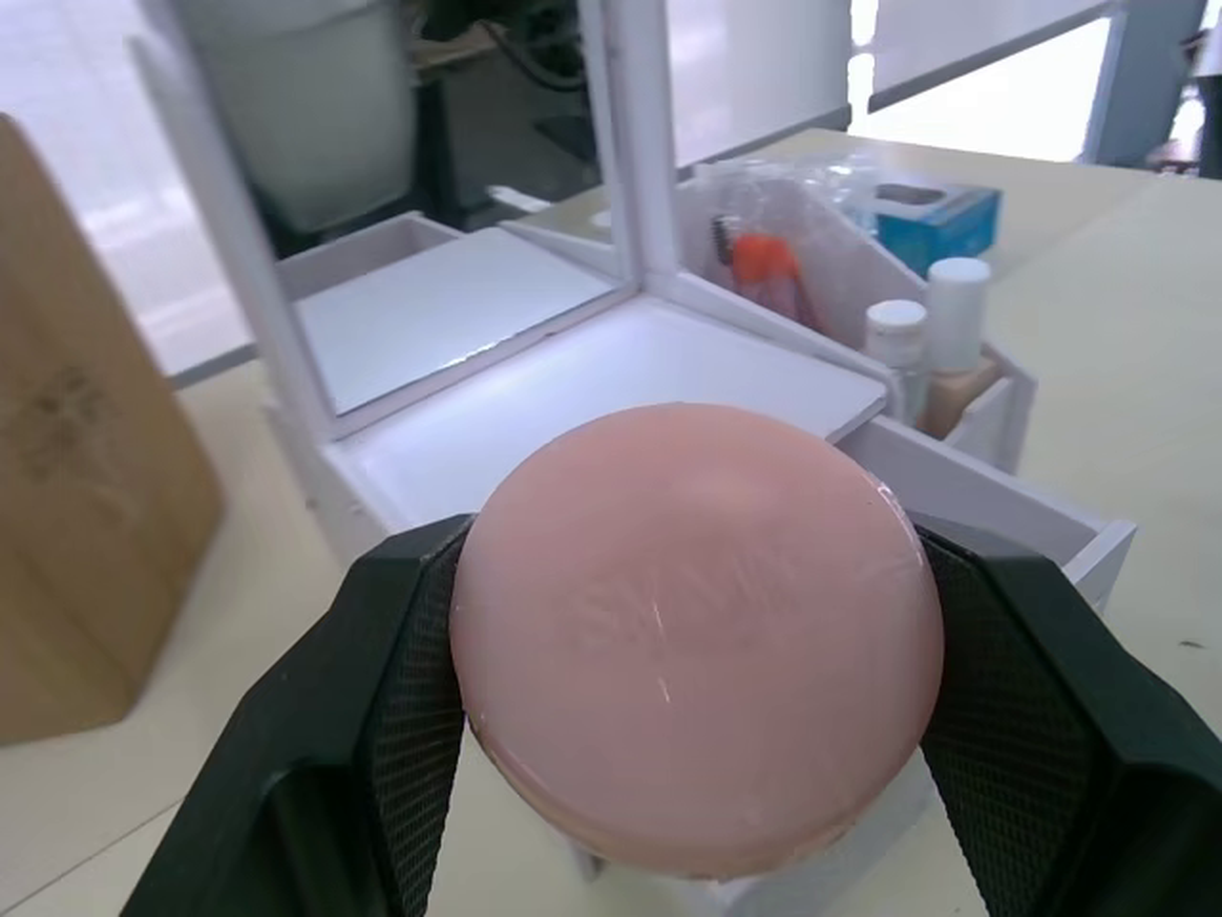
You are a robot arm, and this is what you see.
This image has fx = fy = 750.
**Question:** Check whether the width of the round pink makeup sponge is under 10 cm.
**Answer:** yes

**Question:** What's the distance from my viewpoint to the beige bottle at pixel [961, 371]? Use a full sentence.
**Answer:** Measured from the camera, the beige bottle at pixel [961, 371] is 31.7 cm away.

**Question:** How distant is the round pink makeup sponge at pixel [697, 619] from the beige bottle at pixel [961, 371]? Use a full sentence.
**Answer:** The estimated distance from the round pink makeup sponge at pixel [697, 619] to the beige bottle at pixel [961, 371] is 28.7 cm.

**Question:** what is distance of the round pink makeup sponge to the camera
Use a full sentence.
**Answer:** The round pink makeup sponge lies at roughly 7.4 cm from the camera.

